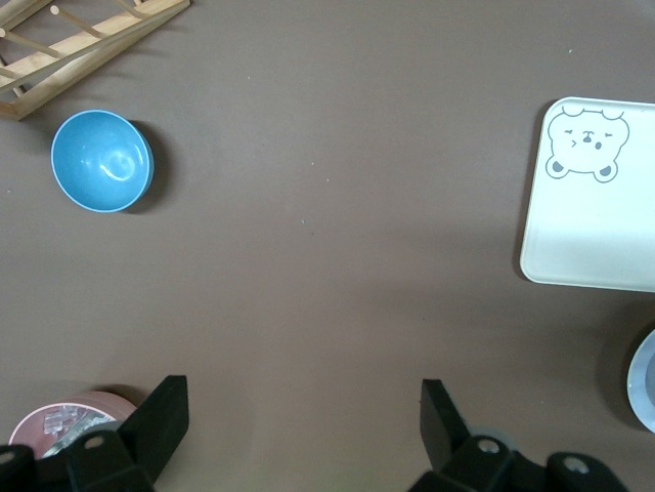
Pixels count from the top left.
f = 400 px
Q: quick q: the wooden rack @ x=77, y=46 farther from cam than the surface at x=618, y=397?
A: No.
